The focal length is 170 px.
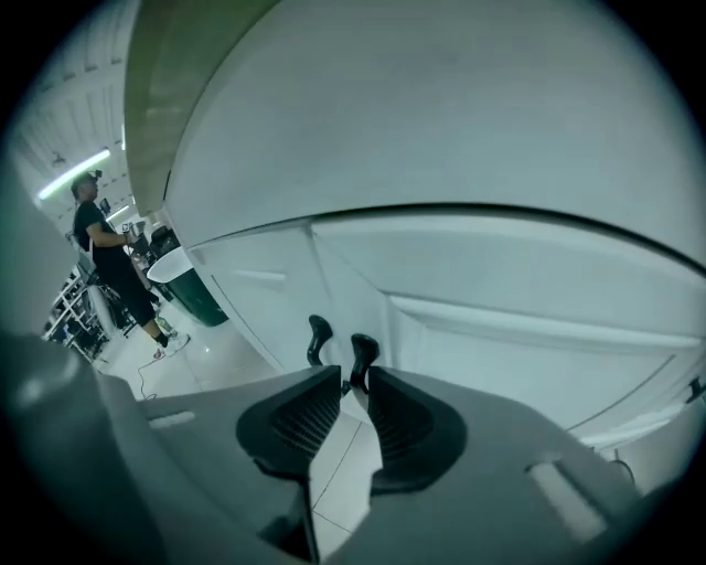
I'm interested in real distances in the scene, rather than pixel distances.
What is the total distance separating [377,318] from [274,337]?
17.9cm

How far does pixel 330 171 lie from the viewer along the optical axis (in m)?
0.052

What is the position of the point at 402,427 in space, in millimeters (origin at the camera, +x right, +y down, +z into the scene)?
(24, 74, 68)

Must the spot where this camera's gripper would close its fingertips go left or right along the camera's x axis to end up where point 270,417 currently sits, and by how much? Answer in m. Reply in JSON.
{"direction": "left", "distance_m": 0.024}

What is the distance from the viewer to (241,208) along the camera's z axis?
8.8cm

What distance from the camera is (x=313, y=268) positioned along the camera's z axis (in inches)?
3.53

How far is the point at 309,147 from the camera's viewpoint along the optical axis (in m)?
0.049

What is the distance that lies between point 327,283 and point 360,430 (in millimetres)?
633

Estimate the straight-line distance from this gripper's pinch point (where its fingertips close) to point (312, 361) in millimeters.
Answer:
34

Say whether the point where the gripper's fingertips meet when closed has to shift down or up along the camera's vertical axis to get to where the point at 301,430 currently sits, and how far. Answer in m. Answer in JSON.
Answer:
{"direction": "down", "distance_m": 0.020}

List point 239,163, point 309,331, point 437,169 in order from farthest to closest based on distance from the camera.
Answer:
point 309,331, point 239,163, point 437,169

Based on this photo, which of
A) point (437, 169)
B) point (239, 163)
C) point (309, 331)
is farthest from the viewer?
point (309, 331)

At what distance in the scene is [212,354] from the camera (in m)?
0.812

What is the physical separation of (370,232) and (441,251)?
27mm

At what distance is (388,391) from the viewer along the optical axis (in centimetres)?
8.0

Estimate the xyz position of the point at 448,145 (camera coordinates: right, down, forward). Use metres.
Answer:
(0.025, -0.036, 0.033)

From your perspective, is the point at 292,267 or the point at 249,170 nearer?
the point at 249,170

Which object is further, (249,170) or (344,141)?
(249,170)

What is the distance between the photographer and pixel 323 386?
0.276 ft

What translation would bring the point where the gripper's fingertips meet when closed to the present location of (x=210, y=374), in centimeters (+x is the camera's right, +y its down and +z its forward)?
(-81.6, 47.2, 59.2)

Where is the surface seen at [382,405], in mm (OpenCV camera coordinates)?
(17, 74, 86)

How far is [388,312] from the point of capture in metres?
0.082

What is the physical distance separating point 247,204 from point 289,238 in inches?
1.40

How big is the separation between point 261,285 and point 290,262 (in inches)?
2.34

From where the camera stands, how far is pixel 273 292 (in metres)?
0.133

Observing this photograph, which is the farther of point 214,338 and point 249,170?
point 214,338

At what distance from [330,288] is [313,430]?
83mm
